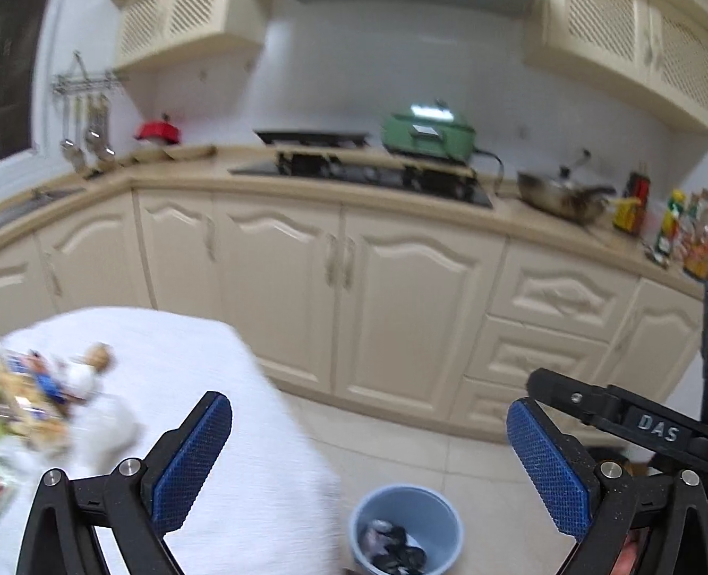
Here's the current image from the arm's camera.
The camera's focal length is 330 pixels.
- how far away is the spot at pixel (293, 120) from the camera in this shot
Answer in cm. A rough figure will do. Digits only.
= 138
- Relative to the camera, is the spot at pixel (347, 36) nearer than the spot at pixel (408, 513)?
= no
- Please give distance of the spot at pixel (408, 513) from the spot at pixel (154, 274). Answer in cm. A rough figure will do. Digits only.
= 118
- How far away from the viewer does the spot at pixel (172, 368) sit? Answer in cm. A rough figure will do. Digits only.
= 30
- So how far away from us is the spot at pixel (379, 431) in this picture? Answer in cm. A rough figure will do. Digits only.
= 105
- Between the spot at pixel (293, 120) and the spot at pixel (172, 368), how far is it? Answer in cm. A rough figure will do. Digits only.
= 138
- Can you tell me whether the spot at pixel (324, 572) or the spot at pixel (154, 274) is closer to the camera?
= spot at pixel (324, 572)
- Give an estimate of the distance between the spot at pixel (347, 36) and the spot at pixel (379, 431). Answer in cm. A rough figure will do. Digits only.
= 157
